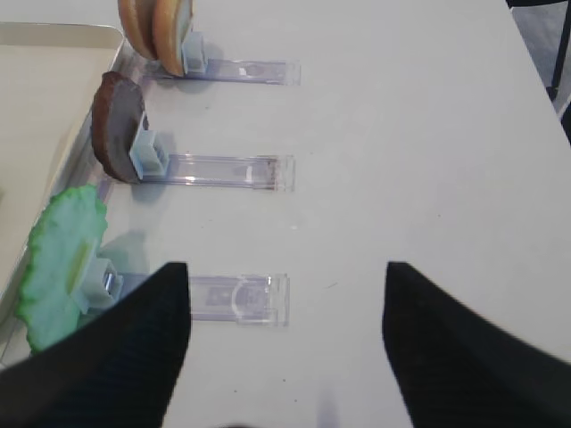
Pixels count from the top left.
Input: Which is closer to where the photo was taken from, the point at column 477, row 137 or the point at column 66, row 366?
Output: the point at column 66, row 366
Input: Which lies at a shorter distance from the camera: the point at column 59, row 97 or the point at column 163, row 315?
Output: the point at column 163, row 315
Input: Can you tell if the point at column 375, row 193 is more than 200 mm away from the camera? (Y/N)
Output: Y
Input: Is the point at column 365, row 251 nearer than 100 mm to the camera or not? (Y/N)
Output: N
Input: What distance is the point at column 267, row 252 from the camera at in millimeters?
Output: 361 mm
